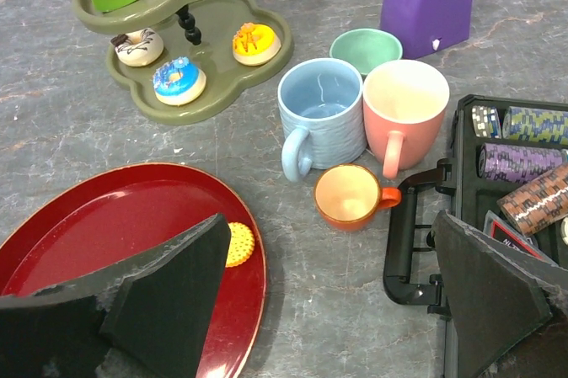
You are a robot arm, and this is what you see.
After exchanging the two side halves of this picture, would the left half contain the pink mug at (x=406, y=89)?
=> yes
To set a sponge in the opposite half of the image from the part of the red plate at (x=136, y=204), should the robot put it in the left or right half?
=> right
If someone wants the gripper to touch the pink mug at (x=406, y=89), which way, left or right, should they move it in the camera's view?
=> right
